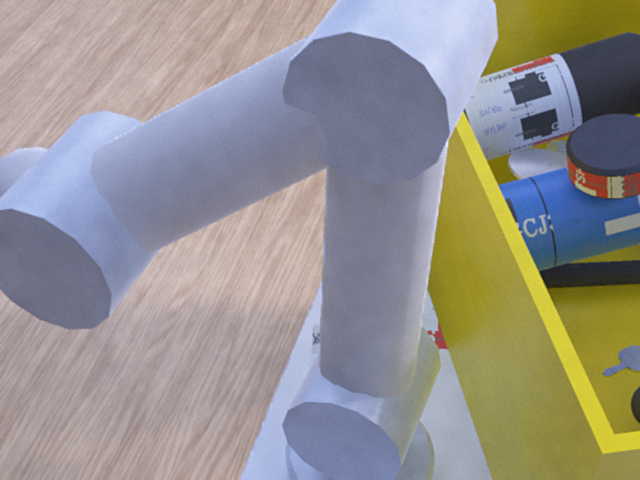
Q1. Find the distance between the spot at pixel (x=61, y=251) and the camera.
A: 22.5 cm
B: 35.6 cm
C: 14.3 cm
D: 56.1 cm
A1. D: 56.1 cm

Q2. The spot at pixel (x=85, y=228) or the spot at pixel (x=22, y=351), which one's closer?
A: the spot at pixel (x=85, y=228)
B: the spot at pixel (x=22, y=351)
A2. A: the spot at pixel (x=85, y=228)

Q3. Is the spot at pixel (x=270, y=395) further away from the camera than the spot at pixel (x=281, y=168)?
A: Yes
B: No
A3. A: Yes

